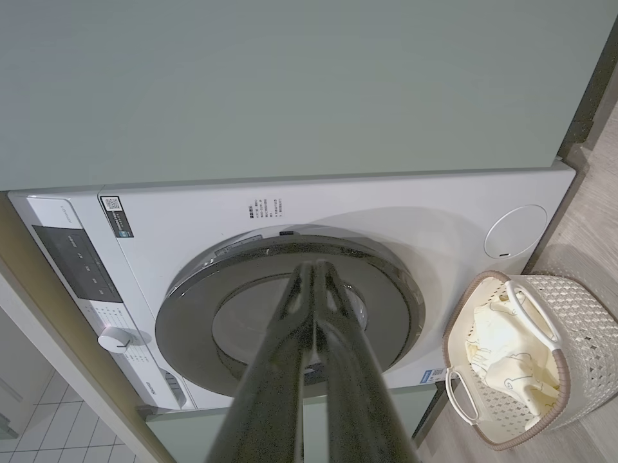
- If I'm looking through this camera, how far away is the surface at [391, 294] (centimeters)? Return JSON.
- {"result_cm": 50.9}
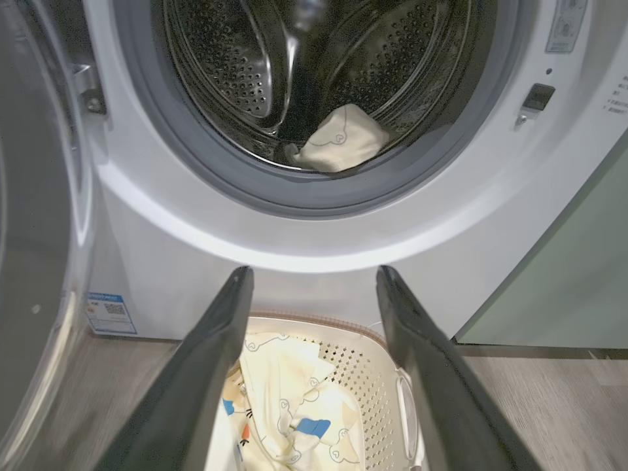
- If I'm looking through this camera, how far away is the surface at [540, 270] (centimeters)? Return JSON.
- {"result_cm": 41.9}
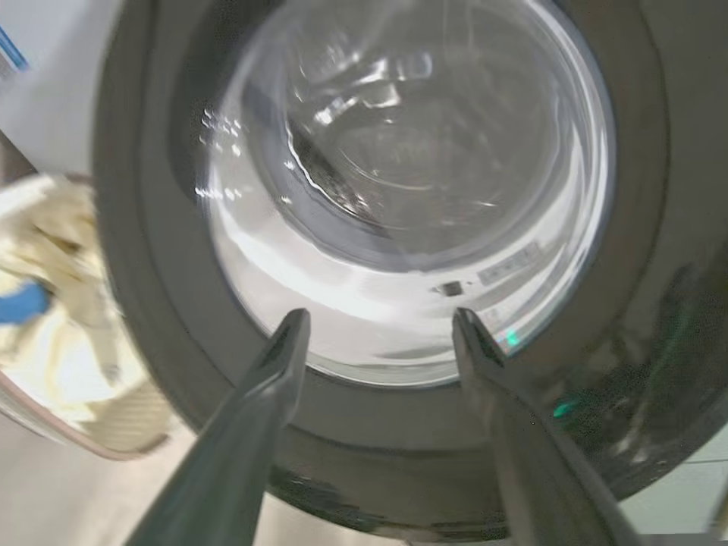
- If I'm looking through this camera, how far away is the surface at [29, 312] (centimeters)? Return JSON.
- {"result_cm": 39.4}
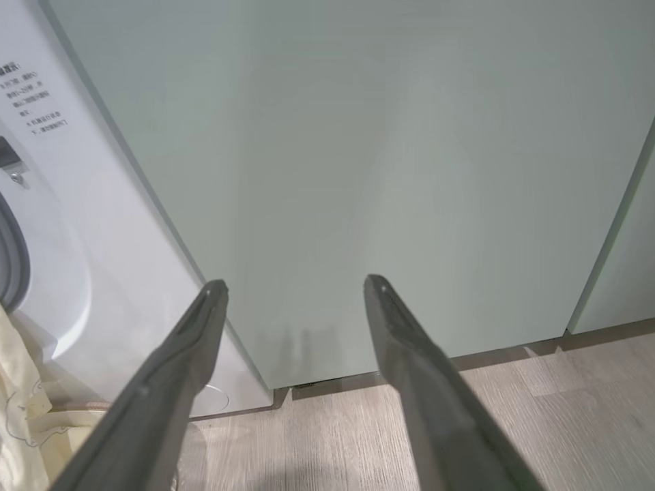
- If I'm looking through this camera, how far away is the surface at [428, 42] (centimeters)? Return JSON.
- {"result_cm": 21.9}
